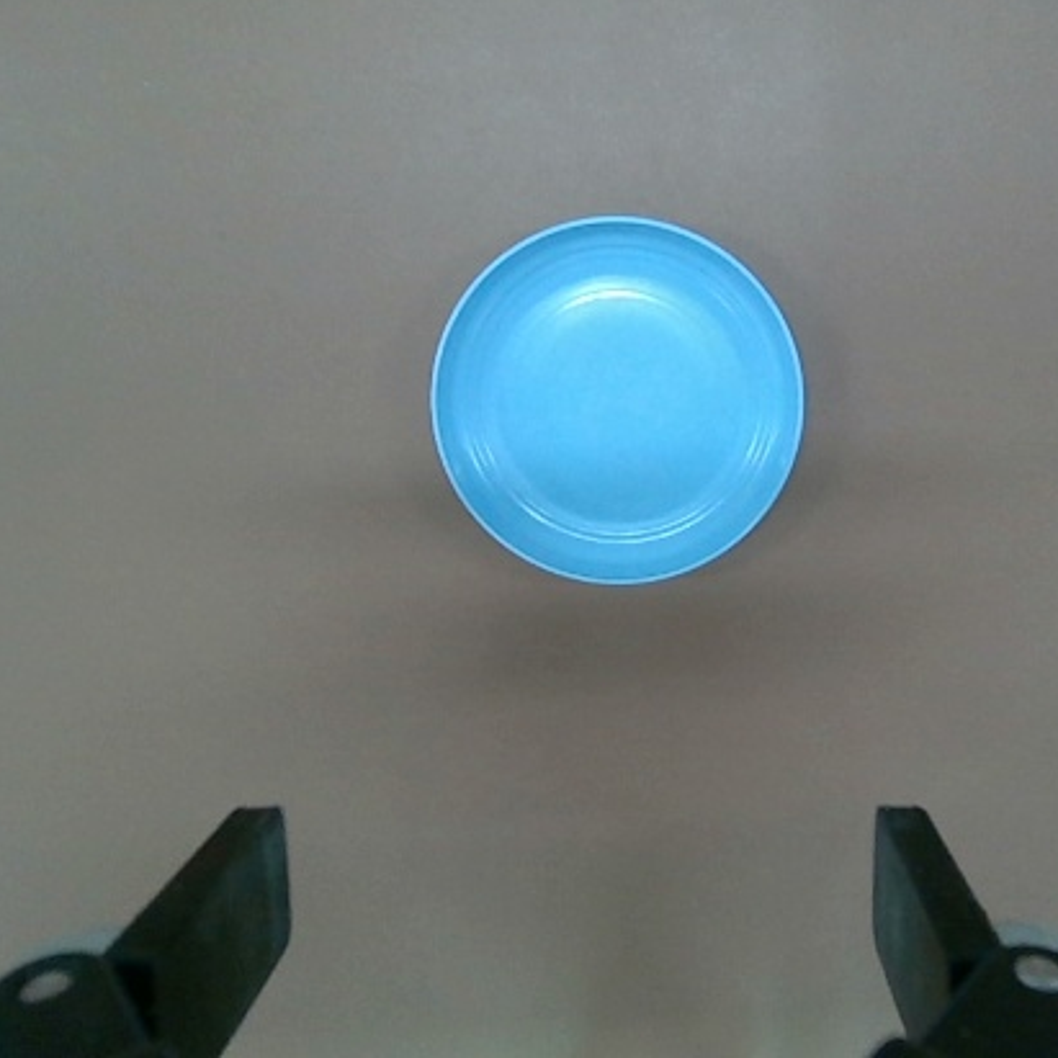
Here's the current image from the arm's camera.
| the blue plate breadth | 19.6 cm |
